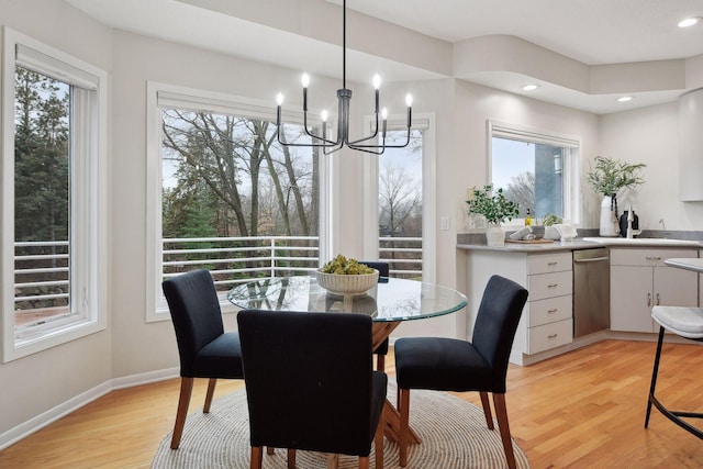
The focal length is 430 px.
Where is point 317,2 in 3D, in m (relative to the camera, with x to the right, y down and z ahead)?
(-0.23, -1.56, 2.88)

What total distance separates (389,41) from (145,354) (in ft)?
9.33

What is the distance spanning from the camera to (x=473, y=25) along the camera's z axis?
10.8ft

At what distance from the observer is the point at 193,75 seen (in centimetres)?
300

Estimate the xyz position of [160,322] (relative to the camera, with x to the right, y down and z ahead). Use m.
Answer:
(-1.31, 0.60, 2.94)

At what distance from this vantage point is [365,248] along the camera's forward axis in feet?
12.1

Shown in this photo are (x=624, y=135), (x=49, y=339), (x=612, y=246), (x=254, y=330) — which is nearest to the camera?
(x=254, y=330)

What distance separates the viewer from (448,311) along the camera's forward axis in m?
1.74

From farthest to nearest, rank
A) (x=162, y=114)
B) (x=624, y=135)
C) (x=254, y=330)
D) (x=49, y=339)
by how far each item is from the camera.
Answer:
(x=624, y=135)
(x=162, y=114)
(x=49, y=339)
(x=254, y=330)

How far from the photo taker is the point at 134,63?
280 cm

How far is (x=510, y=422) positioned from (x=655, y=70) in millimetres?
3666

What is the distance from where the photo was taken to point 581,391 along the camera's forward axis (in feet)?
9.20

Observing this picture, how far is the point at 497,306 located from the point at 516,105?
9.16 ft

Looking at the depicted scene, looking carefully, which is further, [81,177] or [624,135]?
[624,135]

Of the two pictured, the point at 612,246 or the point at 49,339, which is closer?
the point at 49,339

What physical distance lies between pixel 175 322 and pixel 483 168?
2.91 metres

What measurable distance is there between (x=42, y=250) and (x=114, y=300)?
0.52 meters

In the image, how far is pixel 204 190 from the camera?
318cm

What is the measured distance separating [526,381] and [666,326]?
1104 mm

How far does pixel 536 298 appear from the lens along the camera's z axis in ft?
10.9

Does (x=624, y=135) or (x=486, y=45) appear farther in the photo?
(x=624, y=135)

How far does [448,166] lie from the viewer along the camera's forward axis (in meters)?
3.63

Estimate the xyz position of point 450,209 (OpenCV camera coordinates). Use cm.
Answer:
(85, -21, 363)
